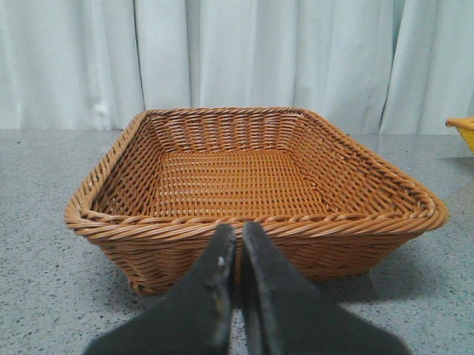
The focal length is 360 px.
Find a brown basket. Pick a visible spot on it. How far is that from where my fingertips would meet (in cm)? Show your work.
Where the fingertips would meet: at (236, 266), depth ≈ 11.6 cm
Brown basket: at (187, 170), depth ≈ 44.4 cm
Ahead = object depth − fingertip depth = 44.4 − 11.6 = 32.8 cm
Right of the fingertips ≈ -6.1 cm
Down from the fingertips ≈ -2.4 cm
Distance = √(ahead² + right² + down²) = √(32.8² + (-6.1)² + (-2.4)²) = 33.4 cm
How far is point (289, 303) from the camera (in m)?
0.067
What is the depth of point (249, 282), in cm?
9.1
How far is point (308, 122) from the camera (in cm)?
50.0
